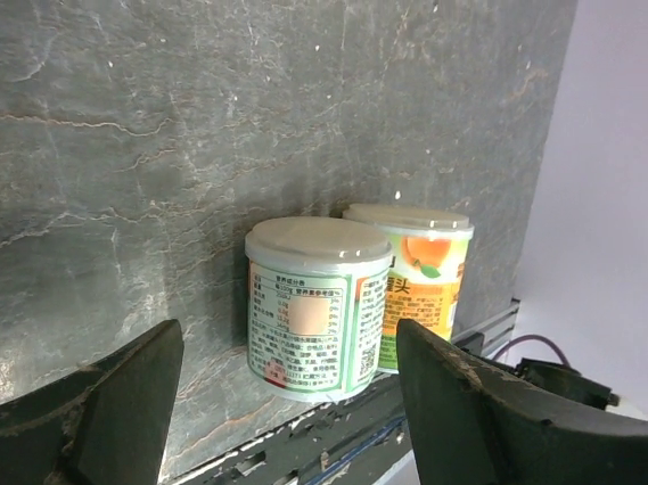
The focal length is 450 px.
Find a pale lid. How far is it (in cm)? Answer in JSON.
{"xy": [321, 239], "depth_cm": 19.2}
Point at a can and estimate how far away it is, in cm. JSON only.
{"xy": [318, 270], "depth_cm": 17.8}
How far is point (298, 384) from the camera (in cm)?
19.5
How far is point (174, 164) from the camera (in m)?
0.178
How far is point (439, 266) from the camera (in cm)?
23.7
